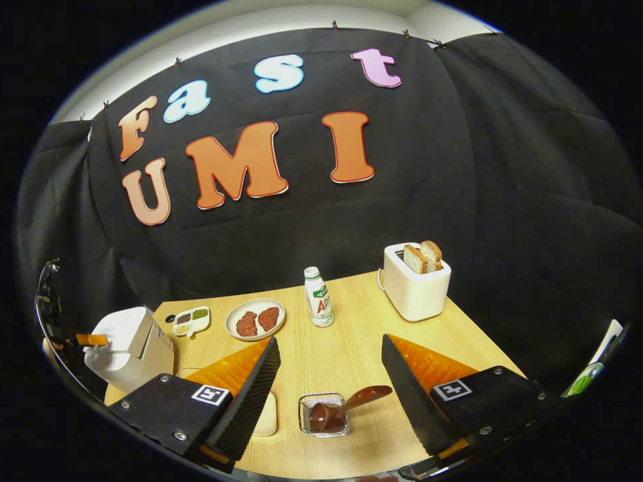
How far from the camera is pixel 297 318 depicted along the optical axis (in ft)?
2.06

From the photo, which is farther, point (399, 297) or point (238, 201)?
point (238, 201)

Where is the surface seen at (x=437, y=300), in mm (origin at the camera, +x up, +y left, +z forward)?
(-166, -288, 463)

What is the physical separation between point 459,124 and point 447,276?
784 mm

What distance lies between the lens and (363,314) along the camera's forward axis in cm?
58.3

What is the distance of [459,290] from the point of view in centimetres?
90.7

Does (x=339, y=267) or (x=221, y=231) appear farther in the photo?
(x=339, y=267)

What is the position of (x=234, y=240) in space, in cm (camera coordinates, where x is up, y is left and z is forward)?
(0.3, 34.4, 80.1)

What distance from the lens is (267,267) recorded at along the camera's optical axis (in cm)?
85.0

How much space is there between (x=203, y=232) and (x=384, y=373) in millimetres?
824

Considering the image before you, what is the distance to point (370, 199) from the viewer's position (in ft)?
2.56

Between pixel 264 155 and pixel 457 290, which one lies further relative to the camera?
pixel 457 290

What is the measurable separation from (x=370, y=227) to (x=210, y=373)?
78.9 cm

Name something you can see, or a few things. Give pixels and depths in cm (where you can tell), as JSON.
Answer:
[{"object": "holder", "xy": [330, 398], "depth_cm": 32.1}, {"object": "cooker", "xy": [129, 344]}]

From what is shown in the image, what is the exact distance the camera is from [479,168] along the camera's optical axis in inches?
27.23

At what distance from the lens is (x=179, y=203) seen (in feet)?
2.40

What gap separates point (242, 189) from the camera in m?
0.73

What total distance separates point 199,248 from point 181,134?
1.806ft
